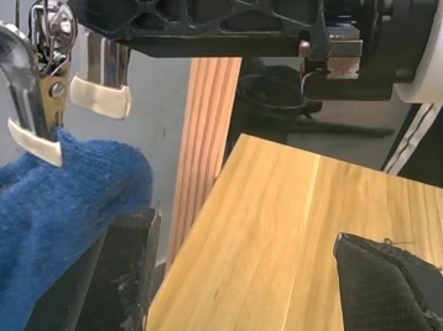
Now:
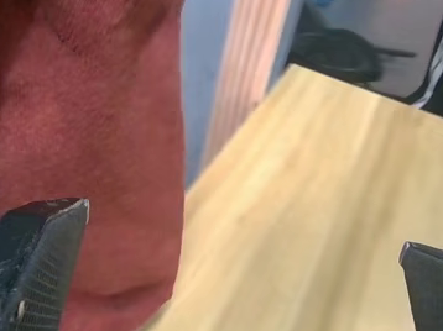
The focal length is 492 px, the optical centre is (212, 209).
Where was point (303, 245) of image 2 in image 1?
[273, 310]
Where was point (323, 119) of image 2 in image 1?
[274, 186]
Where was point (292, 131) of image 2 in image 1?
[249, 201]
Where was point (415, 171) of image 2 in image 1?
[357, 227]
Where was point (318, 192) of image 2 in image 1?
[279, 258]
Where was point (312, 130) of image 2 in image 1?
[266, 198]
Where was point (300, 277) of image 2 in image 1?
out of view
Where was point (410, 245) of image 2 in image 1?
on the gripper
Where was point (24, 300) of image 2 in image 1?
on the gripper
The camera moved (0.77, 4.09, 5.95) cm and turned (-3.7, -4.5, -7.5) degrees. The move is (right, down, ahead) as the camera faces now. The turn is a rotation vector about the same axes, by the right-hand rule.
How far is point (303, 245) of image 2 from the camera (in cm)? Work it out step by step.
Match in image 1: (273, 310)
Lens distortion: small
Corrected for the turn = (273, 310) rotated by (3.7, 4.5, 7.5) degrees = (300, 288)
Parallax in y = 288 − 245 = 43 px
Pixels from centre = 288 − 209 = 79 px
Depth = (focal length × move down − pixels from centre × move ahead) / parallax = (492 × 4.09 − 79 × 5.95) / 43 = (2012.28 − 470.05) / 43 = 1542.23 / 43 = 35.9 cm
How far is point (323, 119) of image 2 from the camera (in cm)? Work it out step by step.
Match in image 1: (274, 186)
Lens distortion: small
Corrected for the turn = (274, 186) rotated by (3.7, 4.5, 7.5) degrees = (319, 165)
Parallax in y = 165 − 119 = 46 px
Pixels from centre = 165 − 209 = -44 px
Depth = (focal length × move down − pixels from centre × move ahead) / parallax = (492 × 4.09 − (-44) × 5.95) / 46 = (2012.28 − (-261.8)) / 46 = 2274.08 / 46 = 49.4 cm
